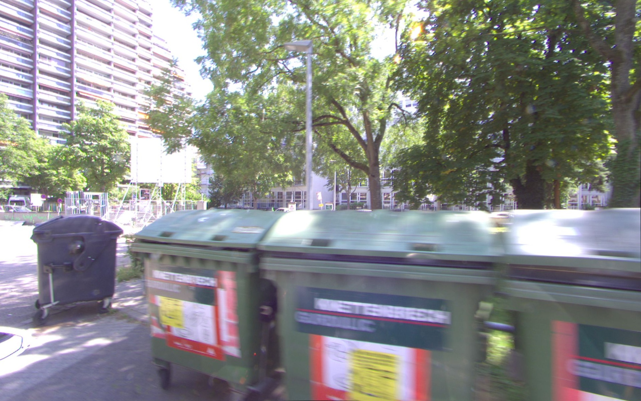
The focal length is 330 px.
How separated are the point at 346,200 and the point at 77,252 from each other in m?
54.8

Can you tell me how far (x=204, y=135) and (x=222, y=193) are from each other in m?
41.6

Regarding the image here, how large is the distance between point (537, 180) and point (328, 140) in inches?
390

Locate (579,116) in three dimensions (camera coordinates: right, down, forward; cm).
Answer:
(896, -301, 1136)

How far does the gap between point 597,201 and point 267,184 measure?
192 feet

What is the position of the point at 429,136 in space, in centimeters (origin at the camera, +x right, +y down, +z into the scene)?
(564, -350, 1710)

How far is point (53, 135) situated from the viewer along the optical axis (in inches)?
2597

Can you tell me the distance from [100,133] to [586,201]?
75.3 meters

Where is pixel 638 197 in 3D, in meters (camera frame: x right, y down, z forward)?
(7.62, -0.21, 7.87)

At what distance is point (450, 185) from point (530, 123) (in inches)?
151

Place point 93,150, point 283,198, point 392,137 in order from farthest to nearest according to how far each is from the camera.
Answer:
point 283,198, point 93,150, point 392,137

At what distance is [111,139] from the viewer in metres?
30.4

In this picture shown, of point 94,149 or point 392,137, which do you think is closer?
point 392,137

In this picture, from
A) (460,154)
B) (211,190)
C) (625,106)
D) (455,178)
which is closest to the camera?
(625,106)

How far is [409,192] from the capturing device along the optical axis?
16933mm

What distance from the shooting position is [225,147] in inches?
476

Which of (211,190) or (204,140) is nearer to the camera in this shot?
(204,140)

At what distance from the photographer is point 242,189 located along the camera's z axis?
171ft

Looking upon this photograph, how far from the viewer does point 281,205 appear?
56531mm

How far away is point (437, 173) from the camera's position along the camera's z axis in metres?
15.5

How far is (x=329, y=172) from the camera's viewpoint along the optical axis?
2124cm

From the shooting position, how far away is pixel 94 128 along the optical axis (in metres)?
31.9

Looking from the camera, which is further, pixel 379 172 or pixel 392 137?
pixel 392 137
